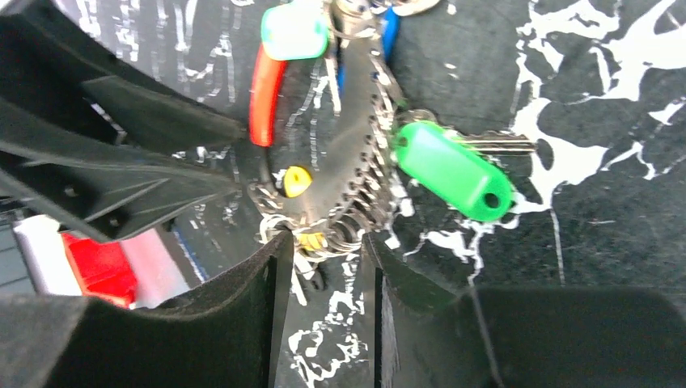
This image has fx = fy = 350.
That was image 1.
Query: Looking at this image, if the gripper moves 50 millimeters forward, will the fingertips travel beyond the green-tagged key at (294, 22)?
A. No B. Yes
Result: A
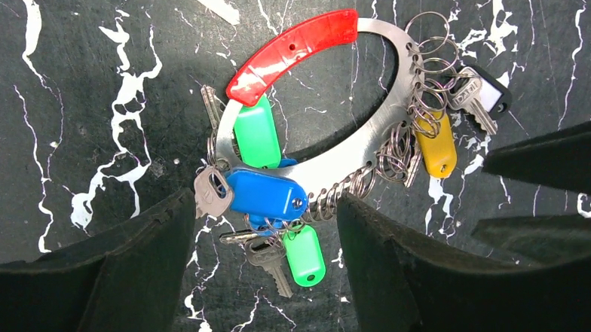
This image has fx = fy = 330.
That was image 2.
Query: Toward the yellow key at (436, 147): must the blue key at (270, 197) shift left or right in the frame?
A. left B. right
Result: B
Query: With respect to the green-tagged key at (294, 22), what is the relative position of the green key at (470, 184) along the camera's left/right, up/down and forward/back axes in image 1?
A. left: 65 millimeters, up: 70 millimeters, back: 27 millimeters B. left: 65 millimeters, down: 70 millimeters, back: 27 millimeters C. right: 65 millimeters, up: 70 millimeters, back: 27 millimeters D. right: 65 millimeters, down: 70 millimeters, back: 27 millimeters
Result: D
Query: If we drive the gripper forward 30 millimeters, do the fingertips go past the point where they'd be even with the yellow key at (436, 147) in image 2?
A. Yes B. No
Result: B
